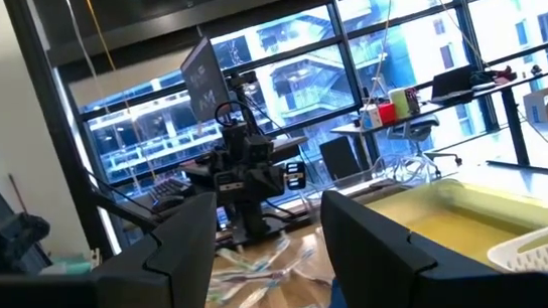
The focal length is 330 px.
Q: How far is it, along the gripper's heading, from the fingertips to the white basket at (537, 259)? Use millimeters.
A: Around 177 mm forward.
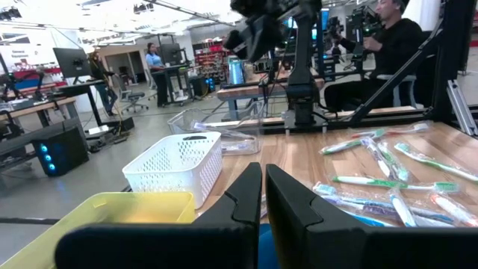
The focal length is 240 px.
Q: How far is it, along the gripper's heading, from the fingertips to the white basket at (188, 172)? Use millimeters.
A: Around 275 mm forward.
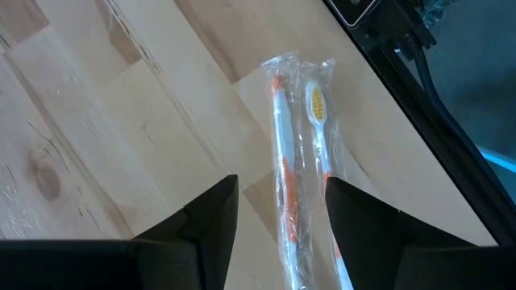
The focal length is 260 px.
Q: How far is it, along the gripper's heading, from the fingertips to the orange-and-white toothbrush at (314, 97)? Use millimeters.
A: Around 88 mm forward.
